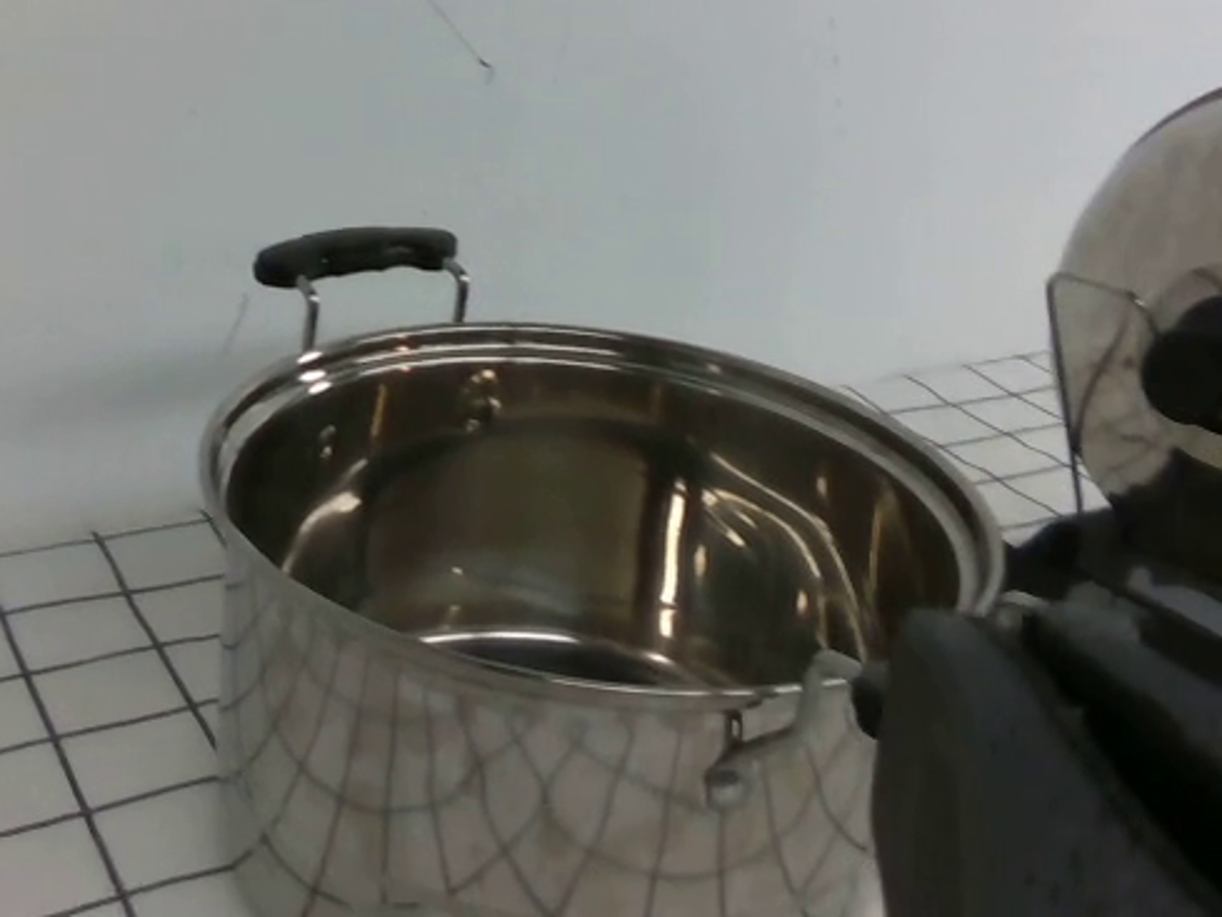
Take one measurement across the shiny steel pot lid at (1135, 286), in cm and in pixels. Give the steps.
True size ≈ 14.3 cm
Opposite edges: (1135, 143), (1135, 500)
Apparent size = 500 - 143 = 357 px
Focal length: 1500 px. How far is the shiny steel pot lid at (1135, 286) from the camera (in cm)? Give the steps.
Depth = focal length × true size / apparent size = 1500 × 14.3 / 357 = 60.1 cm
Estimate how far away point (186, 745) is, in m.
0.515
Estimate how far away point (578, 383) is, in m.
0.542
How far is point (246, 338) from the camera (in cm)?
64.7
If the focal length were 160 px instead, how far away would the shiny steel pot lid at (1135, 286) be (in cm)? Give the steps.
Depth = focal length × true size / apparent size = 160 × 14.3 / 357 = 6.4 cm
